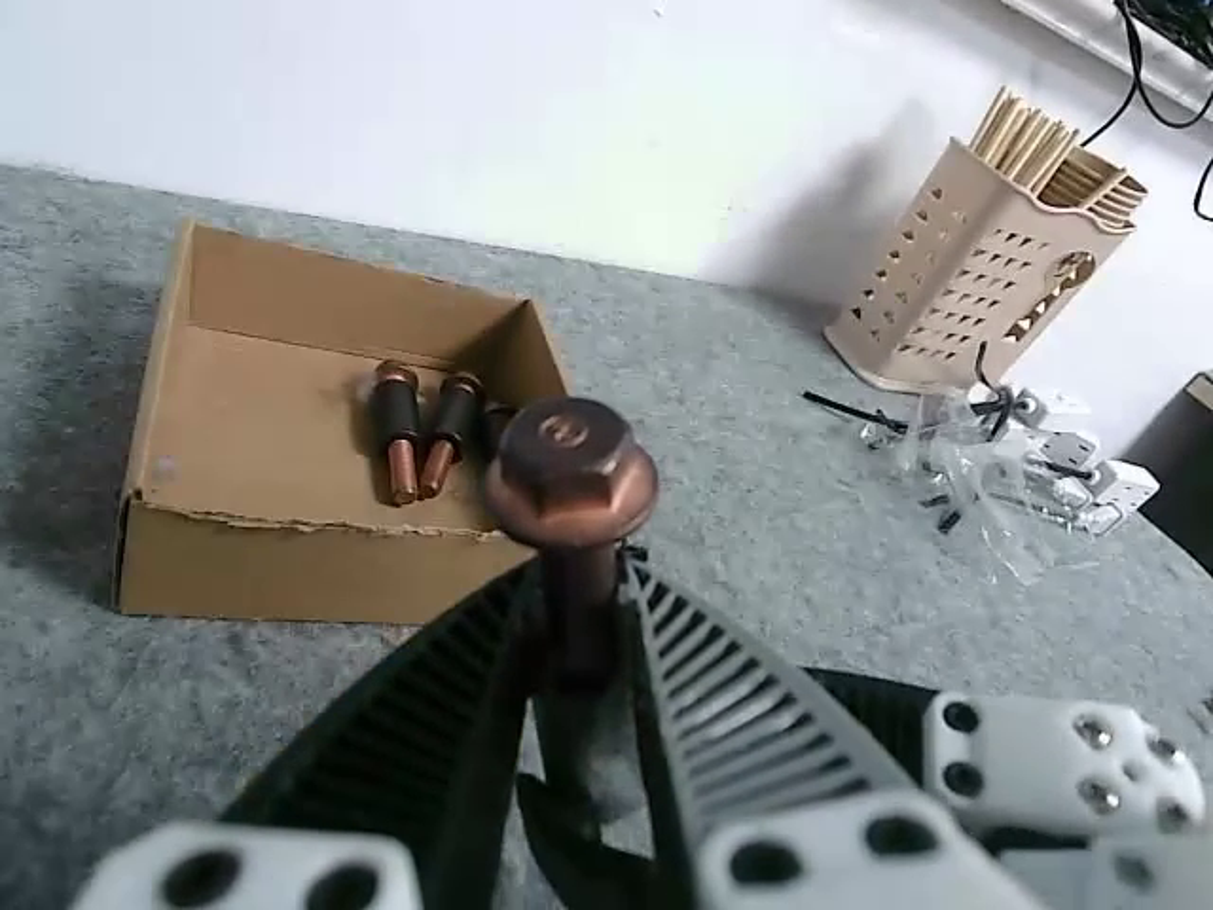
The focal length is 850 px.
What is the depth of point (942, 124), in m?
0.570
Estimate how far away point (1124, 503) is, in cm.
54.5
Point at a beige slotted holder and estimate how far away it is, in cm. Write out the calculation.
Location: (986, 236)
Edge pixels: (901, 389), (1034, 197)
Span in the image = sqrt((1034 - 901)**2 + (389 - 197)**2) = 234 px
Actual span ~ 14.1 cm
Distance = focal length * actual span / span in the image = 850 * 14.1 / 234 = 51.2 cm
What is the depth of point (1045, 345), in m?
0.747
